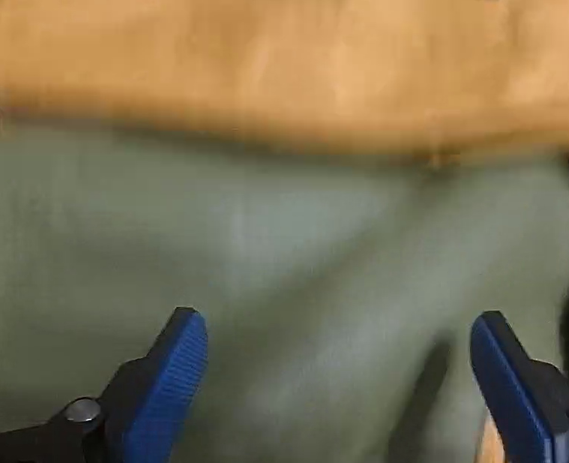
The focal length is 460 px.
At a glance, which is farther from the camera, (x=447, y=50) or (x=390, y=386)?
(x=447, y=50)

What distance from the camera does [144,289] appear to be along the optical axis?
15.7 cm

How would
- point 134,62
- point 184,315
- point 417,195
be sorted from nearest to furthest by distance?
point 184,315, point 417,195, point 134,62

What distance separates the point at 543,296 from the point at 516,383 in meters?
0.08

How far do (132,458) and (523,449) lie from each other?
7.0 cm

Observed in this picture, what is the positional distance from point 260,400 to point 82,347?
0.06 meters

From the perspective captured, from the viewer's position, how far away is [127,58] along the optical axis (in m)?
0.21

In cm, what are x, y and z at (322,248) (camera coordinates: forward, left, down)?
(16.3, -1.3, 0.6)

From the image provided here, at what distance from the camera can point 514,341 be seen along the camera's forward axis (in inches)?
3.66

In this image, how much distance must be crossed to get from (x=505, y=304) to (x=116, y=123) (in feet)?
0.59

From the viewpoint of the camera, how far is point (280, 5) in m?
0.23

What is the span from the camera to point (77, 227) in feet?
0.56

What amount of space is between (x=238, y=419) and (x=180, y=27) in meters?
0.19

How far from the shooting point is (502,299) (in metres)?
0.15

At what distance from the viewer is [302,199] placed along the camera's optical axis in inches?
6.94

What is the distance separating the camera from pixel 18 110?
20.9cm

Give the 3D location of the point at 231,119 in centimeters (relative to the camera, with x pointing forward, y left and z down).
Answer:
(18.8, 2.2, -4.6)

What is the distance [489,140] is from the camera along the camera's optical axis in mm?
169

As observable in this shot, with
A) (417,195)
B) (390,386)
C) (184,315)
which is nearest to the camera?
(184,315)

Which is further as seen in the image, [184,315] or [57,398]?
[57,398]

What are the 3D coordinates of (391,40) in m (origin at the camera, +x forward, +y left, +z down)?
(0.217, -0.053, -0.096)

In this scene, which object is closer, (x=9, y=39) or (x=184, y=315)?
(x=184, y=315)

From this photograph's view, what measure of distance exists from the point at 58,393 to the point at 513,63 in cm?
23.8
